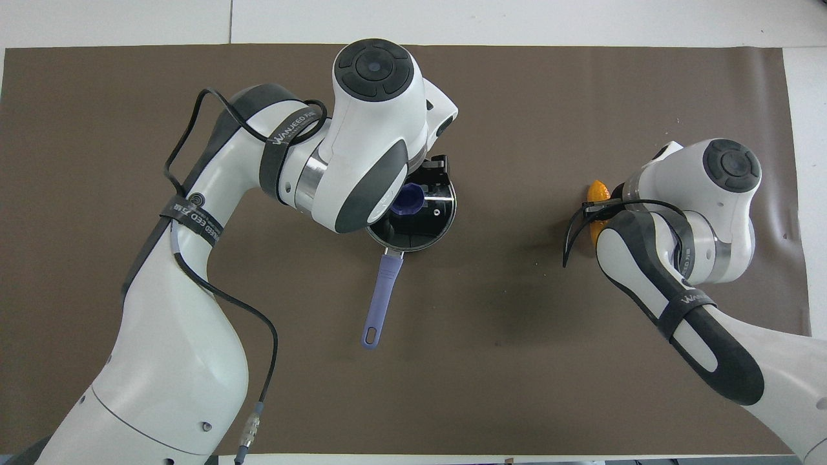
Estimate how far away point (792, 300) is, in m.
0.842
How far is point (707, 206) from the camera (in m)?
0.528
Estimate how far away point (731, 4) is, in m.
0.916
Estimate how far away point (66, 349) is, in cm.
83.4
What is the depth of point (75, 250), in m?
0.849
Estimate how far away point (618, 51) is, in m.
0.893
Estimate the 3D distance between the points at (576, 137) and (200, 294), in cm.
75.2
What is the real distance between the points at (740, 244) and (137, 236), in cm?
97.4
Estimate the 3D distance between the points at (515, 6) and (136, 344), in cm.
90.4
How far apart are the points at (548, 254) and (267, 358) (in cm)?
56.9
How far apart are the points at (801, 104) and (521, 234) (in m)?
0.622
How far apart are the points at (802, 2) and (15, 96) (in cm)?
161.6
